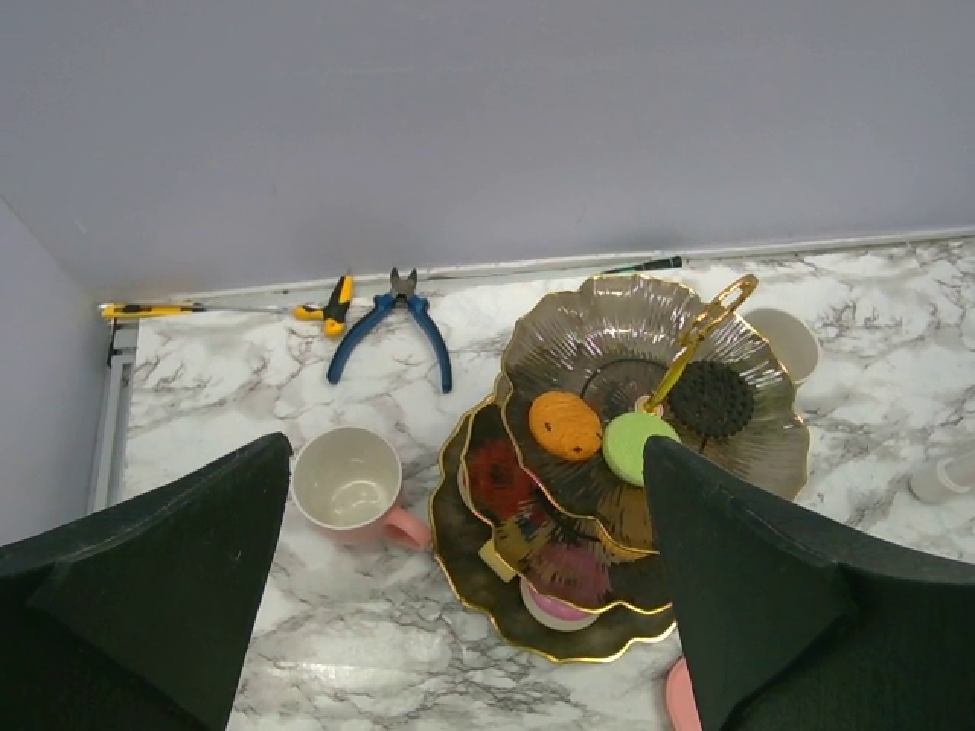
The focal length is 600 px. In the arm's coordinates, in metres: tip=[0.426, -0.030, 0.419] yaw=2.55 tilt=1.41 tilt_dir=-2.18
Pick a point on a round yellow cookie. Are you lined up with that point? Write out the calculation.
Round yellow cookie: pixel (567, 427)
Spot straight below the gripper: (436, 642)
Offset right in the image ≈ 0.061 m
Offset up in the image ≈ 0.077 m
Image right, in the arm's axes = (cos(yaw), sin(yaw)) = (cos(2.55), sin(2.55)) = (-0.830, 0.558)
Image up, in the arm's axes = (-sin(yaw), cos(yaw)) = (-0.558, -0.830)
Move = offset right × image right + offset up × image up = 0.061 × (-0.830, 0.558) + 0.077 × (-0.558, -0.830) = (-0.094, -0.030) m
New position = tip + move = (0.426, -0.030) + (-0.094, -0.030) = (0.332, -0.060) m
Length of the move = √((-0.094)² + (-0.030)²) = 0.099 m
Lined up (within 0.02 m)? 0.099 ≥ 0.02, so no
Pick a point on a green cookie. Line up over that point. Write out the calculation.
Green cookie: pixel (628, 433)
Spot straight below the gripper: (436, 642)
Offset right in the image ≈ 0.097 m
Offset up in the image ≈ 0.078 m
Image right, in the arm's axes = (cos(yaw), sin(yaw)) = (cos(2.55), sin(2.55)) = (-0.830, 0.558)
Image up, in the arm's axes = (-sin(yaw), cos(yaw)) = (-0.558, -0.830)
Move = offset right × image right + offset up × image up = 0.097 × (-0.830, 0.558) + 0.078 × (-0.558, -0.830) = (-0.124, -0.011) m
New position = tip + move = (0.426, -0.030) + (-0.124, -0.011) = (0.302, -0.041) m
Length of the move = √((-0.124)² + (-0.011)²) = 0.124 m
Already lined up (within 0.02 m)? 0.124 ≥ 0.02, so no
